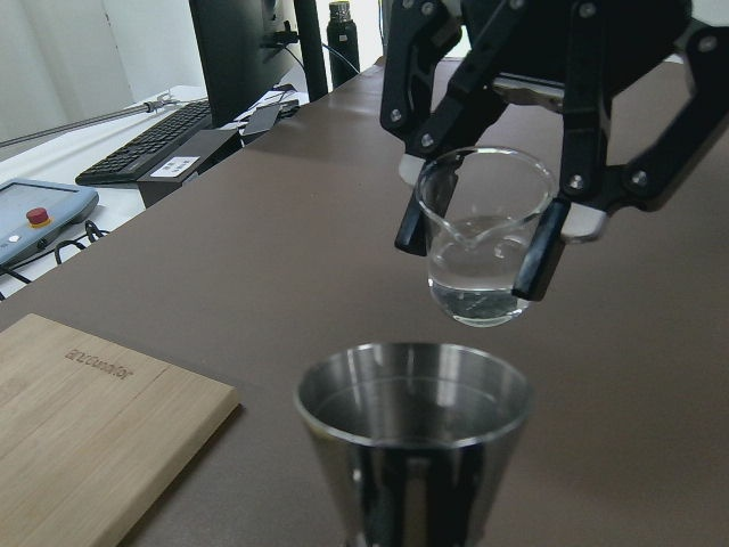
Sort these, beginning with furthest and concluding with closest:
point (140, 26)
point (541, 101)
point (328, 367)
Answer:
point (140, 26) → point (541, 101) → point (328, 367)

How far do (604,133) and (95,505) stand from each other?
1.098 feet

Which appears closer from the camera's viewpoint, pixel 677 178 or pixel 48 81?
pixel 677 178

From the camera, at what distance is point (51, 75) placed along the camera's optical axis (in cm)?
216.1

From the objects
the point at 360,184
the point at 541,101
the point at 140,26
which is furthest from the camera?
the point at 140,26

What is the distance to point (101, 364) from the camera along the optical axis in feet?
1.37

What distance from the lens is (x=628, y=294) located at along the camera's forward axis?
18.25 inches

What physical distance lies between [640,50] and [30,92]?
2.62 metres

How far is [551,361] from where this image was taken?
405mm

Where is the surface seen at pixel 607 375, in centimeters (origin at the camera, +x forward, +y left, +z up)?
(39.0, -17.9, -7.3)

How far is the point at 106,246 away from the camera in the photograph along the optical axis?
0.60 meters

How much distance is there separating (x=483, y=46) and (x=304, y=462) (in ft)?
0.89

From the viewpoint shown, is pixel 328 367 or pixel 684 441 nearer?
pixel 328 367

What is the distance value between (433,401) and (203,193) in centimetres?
63.4

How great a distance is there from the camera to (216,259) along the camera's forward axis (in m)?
0.56

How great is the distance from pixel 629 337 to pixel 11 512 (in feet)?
1.46

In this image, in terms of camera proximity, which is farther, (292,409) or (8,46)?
(8,46)

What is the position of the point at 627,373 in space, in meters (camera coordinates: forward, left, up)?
(0.391, -0.193, -0.071)

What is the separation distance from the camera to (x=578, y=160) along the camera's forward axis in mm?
184

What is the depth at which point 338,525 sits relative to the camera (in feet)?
1.02

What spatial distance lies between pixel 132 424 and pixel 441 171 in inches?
11.23

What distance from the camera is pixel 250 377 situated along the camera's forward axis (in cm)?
41.7

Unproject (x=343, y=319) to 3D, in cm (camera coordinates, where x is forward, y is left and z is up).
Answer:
(46.7, 1.9, -3.8)
